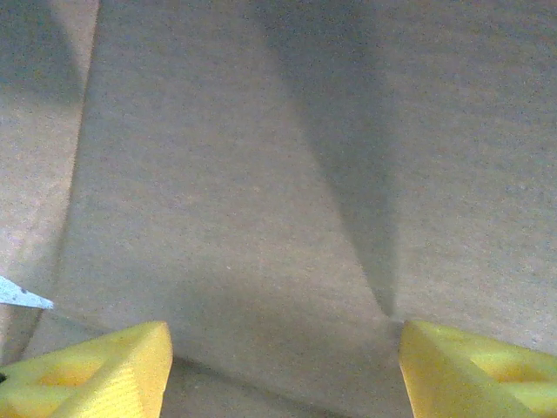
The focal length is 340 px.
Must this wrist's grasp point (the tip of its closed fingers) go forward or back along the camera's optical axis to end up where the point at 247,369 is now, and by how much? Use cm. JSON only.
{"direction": "forward", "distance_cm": 1.8}

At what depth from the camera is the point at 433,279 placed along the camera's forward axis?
0.321ft

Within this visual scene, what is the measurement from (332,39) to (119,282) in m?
0.104

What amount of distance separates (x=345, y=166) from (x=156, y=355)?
0.234ft

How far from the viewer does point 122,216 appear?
11.4cm

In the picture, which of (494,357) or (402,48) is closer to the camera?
(494,357)

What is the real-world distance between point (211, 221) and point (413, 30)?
80 mm

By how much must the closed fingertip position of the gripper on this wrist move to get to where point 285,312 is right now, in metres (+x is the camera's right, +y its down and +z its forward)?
(0.001, -0.003, 0.014)

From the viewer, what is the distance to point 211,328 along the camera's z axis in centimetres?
11.2

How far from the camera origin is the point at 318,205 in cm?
10.2

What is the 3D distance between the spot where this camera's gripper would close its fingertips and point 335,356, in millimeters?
23

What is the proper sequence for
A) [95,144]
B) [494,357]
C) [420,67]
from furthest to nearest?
1. [95,144]
2. [420,67]
3. [494,357]

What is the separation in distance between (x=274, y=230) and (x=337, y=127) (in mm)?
36

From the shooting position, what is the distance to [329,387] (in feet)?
0.350

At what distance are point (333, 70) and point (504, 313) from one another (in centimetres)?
8.5

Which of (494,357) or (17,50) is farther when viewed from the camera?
(17,50)

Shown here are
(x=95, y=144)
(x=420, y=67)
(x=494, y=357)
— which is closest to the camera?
(x=494, y=357)

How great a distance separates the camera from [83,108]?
11.3cm

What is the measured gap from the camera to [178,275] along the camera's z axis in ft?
0.369

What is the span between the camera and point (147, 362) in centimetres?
7.8

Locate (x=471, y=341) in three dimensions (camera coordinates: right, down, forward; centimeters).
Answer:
(4.3, 2.9, 7.5)

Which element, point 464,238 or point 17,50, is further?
point 17,50

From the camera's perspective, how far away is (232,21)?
10.1 centimetres

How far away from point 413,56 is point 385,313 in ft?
0.242

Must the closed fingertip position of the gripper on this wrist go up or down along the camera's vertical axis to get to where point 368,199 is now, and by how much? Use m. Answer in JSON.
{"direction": "up", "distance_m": 0.038}

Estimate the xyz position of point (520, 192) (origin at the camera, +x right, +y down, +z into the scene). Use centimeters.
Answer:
(6.5, -0.5, 9.2)

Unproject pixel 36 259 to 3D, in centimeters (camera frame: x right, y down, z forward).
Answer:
(-8.8, 1.7, 12.2)
